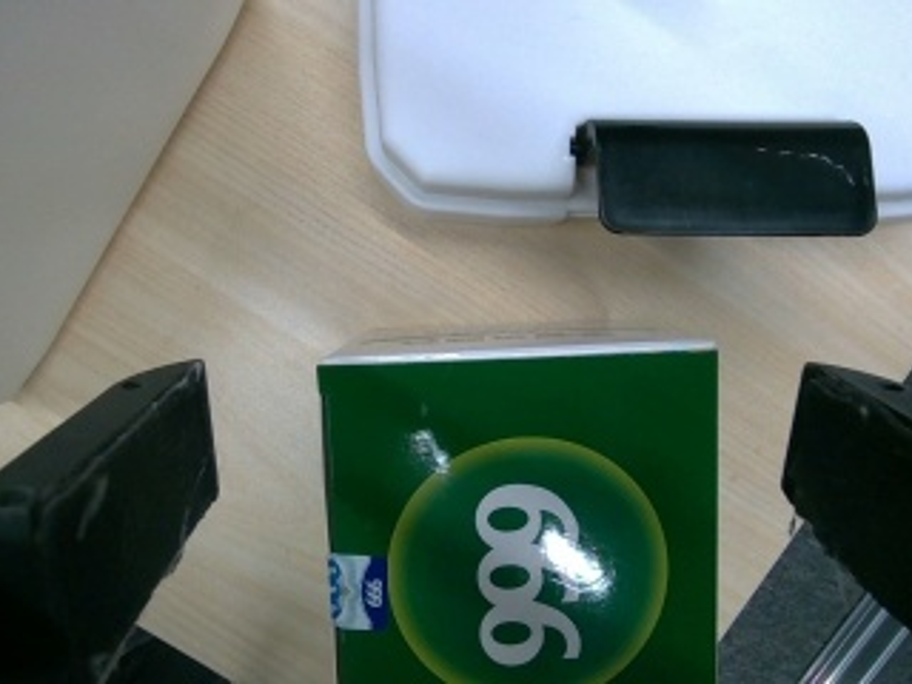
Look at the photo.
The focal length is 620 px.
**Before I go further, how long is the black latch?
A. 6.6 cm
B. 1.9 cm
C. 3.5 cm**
A. 6.6 cm

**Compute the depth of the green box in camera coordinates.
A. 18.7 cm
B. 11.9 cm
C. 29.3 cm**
B. 11.9 cm

